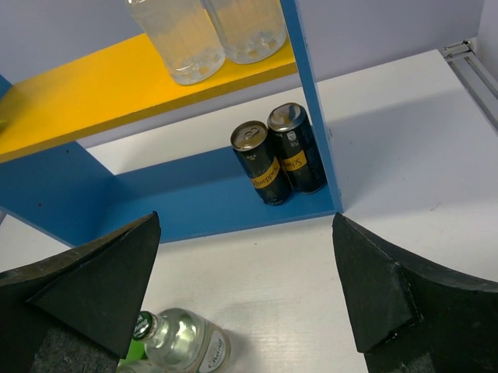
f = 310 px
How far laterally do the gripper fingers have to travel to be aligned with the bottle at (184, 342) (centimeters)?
7.1 left
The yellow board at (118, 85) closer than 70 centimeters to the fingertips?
Yep.
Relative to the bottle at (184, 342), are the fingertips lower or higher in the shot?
Higher.
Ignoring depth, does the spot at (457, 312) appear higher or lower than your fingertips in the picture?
Lower.
